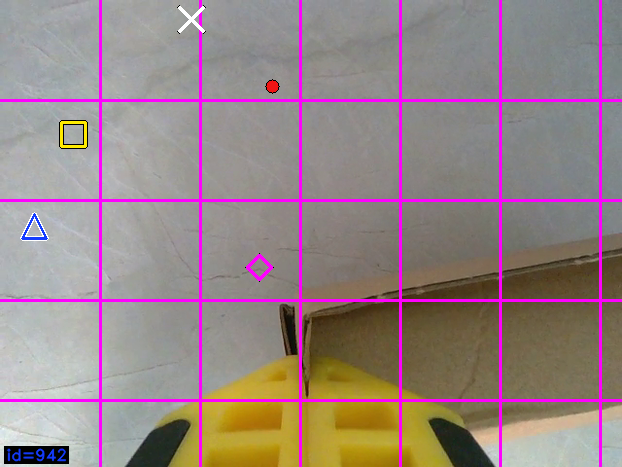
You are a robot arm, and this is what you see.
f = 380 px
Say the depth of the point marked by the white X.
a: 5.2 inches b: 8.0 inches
b: 8.0 inches
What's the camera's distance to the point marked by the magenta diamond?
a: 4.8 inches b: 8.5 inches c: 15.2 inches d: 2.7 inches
b: 8.5 inches
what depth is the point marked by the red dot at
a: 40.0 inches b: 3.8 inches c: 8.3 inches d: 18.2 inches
c: 8.3 inches
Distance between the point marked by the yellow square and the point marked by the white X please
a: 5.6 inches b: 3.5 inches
b: 3.5 inches
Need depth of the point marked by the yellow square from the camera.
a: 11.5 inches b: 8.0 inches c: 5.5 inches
b: 8.0 inches
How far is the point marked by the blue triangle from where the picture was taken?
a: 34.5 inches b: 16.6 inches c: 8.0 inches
c: 8.0 inches
